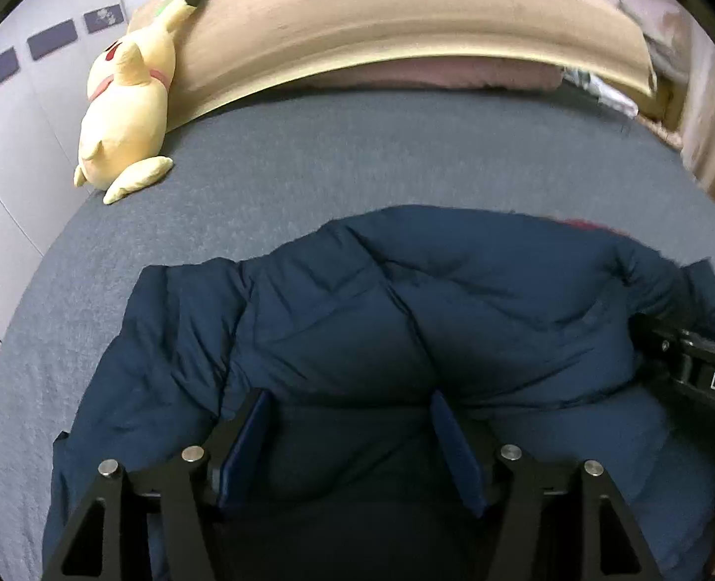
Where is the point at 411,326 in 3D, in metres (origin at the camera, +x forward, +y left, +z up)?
(0.125, -0.022, -0.015)

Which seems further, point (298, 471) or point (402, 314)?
point (402, 314)

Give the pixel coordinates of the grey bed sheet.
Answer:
(299, 173)

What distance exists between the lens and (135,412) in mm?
101

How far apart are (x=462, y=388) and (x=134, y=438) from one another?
0.141 metres

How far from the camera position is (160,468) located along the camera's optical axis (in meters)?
0.059

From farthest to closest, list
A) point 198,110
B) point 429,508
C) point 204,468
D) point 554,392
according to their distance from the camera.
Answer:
point 198,110
point 554,392
point 429,508
point 204,468

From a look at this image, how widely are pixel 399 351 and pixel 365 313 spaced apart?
0.022m

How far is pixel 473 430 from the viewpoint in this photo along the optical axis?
0.081 metres

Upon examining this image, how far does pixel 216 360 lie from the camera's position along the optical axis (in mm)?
123

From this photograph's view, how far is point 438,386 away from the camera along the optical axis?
0.374ft

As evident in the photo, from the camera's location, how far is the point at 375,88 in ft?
1.395

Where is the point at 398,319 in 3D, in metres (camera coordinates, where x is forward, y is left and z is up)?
(0.126, -0.017, -0.012)

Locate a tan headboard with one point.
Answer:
(374, 24)

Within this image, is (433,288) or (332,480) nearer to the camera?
(332,480)

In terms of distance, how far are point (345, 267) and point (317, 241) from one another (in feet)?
0.083

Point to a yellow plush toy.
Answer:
[125,99]

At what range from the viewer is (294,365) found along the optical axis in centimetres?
12.0

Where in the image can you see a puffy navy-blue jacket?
(374, 322)

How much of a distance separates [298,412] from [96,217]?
436mm

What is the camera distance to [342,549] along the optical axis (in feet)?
0.225
